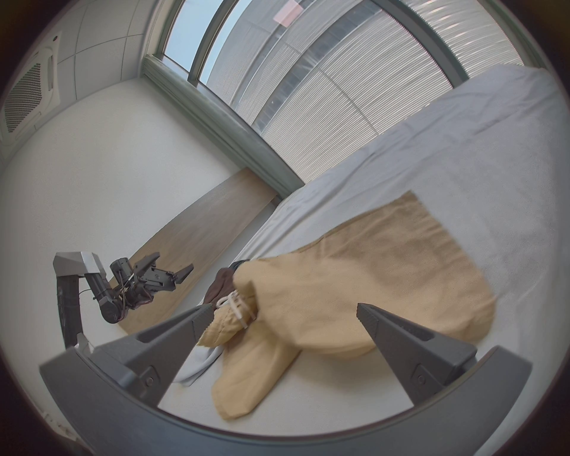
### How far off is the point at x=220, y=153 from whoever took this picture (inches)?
52.4 inches

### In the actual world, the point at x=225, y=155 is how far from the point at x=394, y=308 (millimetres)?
1613 millimetres

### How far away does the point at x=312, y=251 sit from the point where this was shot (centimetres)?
33.3 centimetres

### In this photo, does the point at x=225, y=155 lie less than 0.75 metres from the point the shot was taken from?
Nope

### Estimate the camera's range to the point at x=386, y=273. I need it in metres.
0.156 metres

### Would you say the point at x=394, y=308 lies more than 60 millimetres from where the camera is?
Yep

